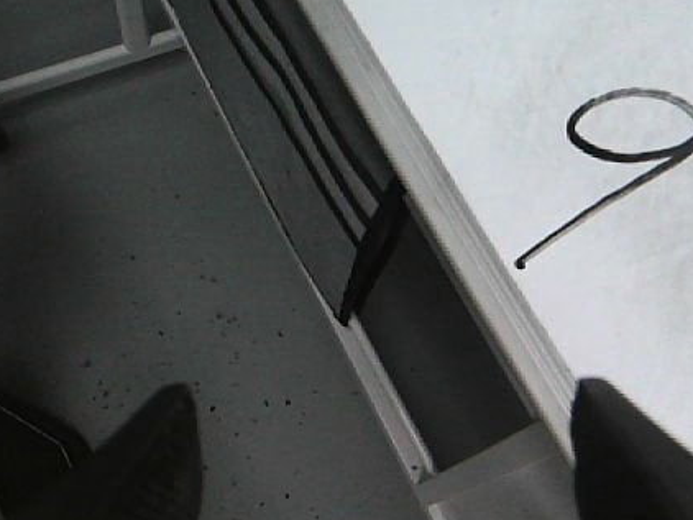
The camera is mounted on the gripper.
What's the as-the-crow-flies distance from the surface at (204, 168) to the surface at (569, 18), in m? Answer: Best guess: 1.011 m.
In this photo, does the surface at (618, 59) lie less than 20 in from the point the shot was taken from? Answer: yes
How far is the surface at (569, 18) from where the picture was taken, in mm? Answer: That's 304 mm.
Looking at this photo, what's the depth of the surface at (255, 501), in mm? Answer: The camera is 1096 mm from the surface at (255, 501).
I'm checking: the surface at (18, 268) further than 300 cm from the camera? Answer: no
